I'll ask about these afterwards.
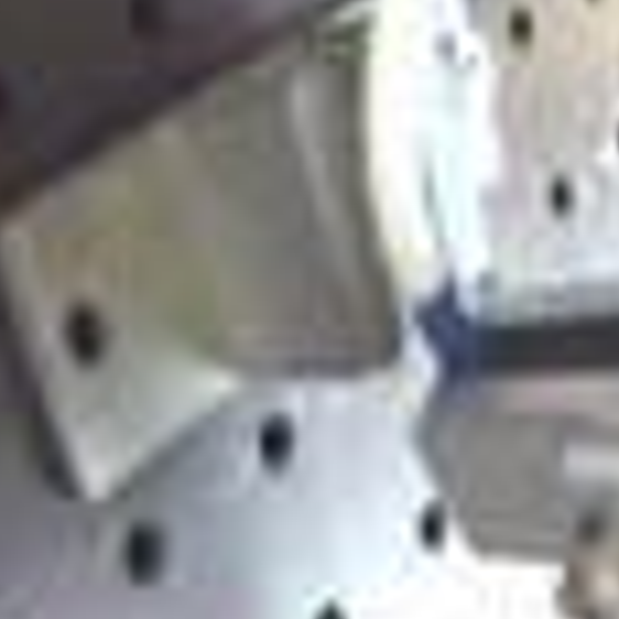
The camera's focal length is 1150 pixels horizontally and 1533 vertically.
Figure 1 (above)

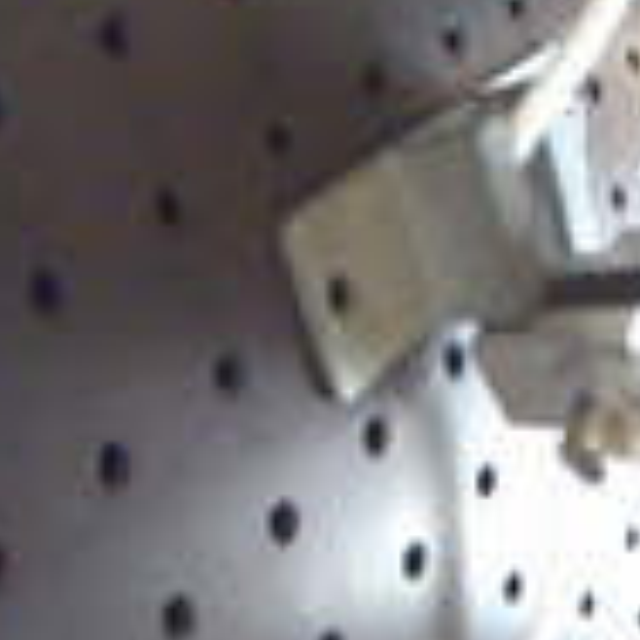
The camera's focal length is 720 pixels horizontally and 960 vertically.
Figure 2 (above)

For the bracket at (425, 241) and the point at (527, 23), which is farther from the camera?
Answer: point at (527, 23)
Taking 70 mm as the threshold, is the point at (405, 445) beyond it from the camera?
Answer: Yep
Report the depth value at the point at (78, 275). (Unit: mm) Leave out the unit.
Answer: 115
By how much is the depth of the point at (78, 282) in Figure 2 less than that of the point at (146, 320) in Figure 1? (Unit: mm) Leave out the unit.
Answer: 36
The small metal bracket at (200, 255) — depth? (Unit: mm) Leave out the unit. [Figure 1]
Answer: 156
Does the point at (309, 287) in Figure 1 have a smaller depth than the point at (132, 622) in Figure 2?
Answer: Nope
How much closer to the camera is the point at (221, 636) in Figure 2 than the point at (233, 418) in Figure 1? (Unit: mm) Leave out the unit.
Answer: 34
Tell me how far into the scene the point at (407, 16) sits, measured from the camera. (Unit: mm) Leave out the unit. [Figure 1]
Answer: 138
